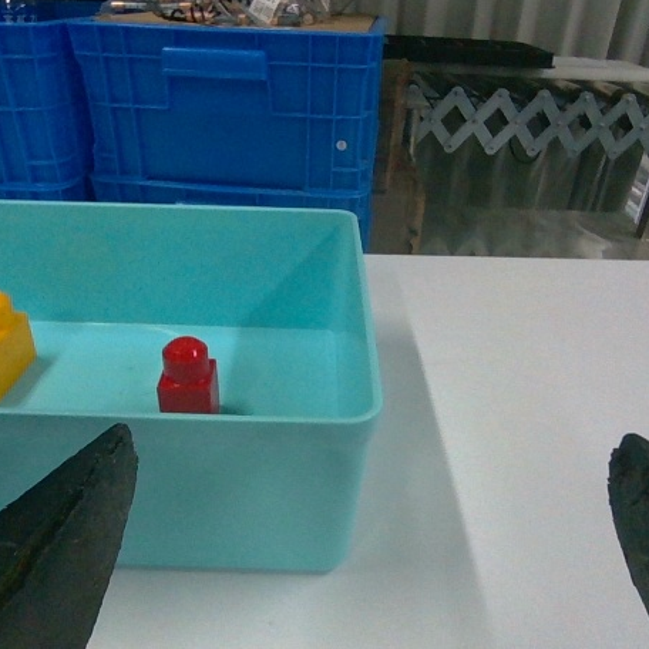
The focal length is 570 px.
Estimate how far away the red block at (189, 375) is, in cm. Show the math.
Real span ≈ 3.1 cm
Opposite edges: (161, 375), (217, 375)
Span in pixels = 217 − 161 = 56 px
Distance from the camera = focal length × real span ÷ span in pixels = 570 × 3.1 ÷ 56 = 31.6 cm
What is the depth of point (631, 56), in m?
1.905
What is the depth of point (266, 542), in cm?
25.2
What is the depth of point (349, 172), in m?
0.608
